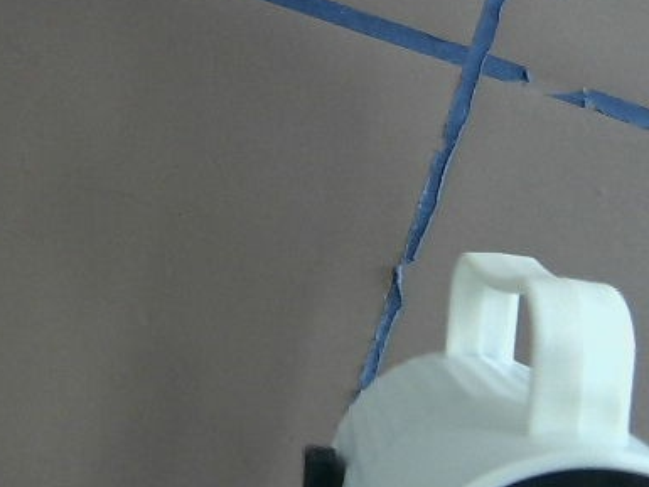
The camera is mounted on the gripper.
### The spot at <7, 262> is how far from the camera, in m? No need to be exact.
0.37 m.

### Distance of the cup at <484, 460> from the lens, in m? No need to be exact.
0.18 m.

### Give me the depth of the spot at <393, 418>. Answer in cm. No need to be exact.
22 cm.

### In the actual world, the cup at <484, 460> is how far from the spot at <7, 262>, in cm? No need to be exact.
27 cm.

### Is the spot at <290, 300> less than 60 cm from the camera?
Yes.

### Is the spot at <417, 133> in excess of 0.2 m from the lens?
Yes.

